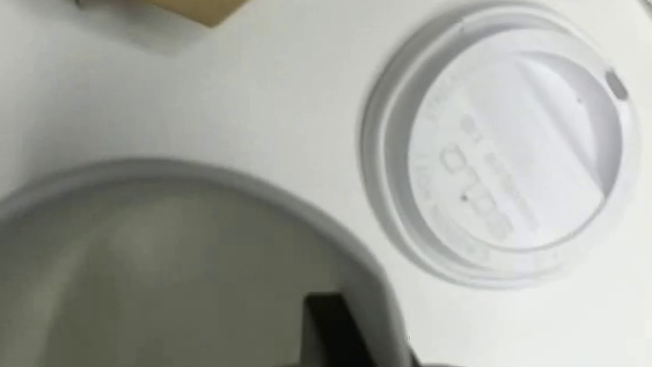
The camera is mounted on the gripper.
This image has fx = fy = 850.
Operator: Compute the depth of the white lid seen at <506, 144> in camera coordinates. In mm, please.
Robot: 279
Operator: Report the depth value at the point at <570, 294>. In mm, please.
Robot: 312
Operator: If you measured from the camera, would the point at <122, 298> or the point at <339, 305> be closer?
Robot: point at <339, 305>
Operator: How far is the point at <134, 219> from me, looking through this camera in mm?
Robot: 202
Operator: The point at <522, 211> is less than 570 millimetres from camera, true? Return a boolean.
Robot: True
